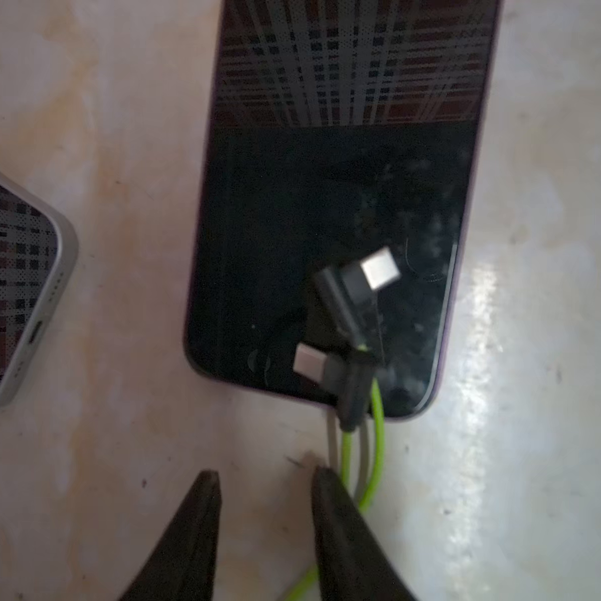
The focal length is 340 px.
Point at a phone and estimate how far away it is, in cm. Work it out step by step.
Location: (350, 88)
Edges: (205, 172), (467, 212)
Size in pixels = sqrt((467 - 205)^2 + (212 - 172)^2) = 265 px
Actual size ≈ 7.2 cm
Distance from the camera = focal length * actual size / size in pixels = 340 * 7.2 / 265 = 9.2 cm
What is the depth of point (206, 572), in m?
0.083
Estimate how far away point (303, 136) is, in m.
0.094
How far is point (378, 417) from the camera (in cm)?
9.0
